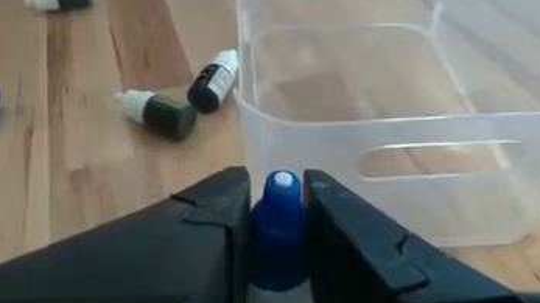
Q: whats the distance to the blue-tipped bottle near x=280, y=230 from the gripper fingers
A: 0.019 meters
